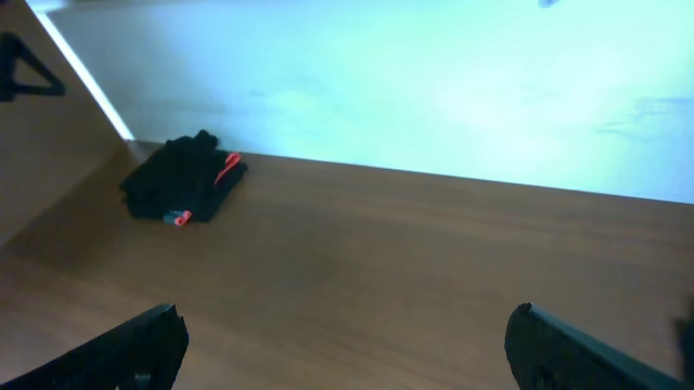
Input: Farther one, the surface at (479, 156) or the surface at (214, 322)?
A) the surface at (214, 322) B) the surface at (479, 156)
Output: B) the surface at (479, 156)
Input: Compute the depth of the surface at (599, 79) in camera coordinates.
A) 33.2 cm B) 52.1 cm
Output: B) 52.1 cm
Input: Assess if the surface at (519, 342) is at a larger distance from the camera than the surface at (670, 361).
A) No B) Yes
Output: A) No
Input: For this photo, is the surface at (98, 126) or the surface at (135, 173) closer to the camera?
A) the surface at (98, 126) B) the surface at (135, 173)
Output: B) the surface at (135, 173)
